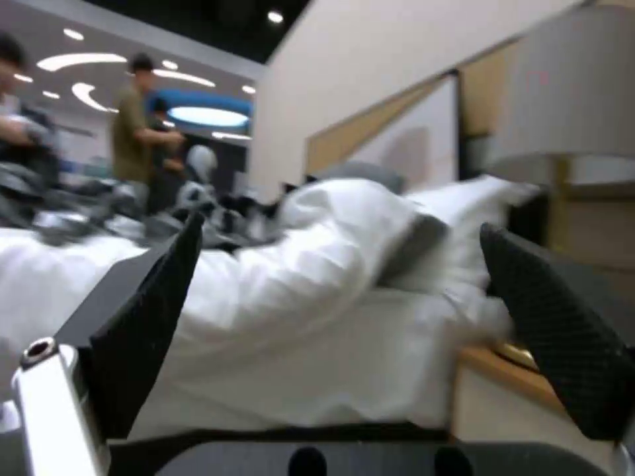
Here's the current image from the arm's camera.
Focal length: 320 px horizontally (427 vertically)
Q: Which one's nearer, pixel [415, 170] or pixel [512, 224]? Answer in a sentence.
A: It looks like pixel [512, 224] is nearer.
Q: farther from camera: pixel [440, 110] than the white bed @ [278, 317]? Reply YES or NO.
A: YES
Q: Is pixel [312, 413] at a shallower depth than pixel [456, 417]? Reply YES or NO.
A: YES
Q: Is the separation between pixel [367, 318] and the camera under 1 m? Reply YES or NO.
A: YES
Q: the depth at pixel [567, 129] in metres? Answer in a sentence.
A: Its depth is about 0.585 m.
